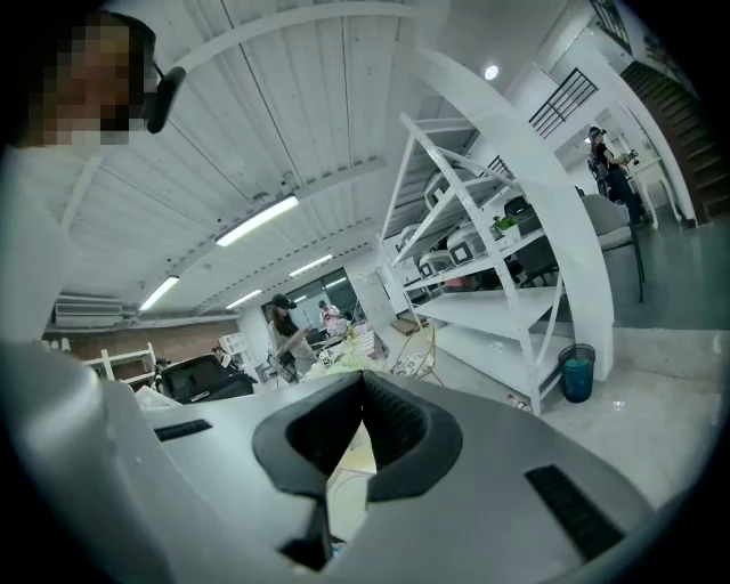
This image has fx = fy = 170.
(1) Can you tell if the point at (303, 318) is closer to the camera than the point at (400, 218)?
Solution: no
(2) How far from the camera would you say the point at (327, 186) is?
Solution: 7.1 feet from the camera.
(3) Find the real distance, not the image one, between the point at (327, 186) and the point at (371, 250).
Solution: About 11.0 feet, straight-line.
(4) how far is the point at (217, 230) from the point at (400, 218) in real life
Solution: approx 8.6 feet
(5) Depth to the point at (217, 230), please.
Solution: Roughly 6.6 feet from the viewpoint.
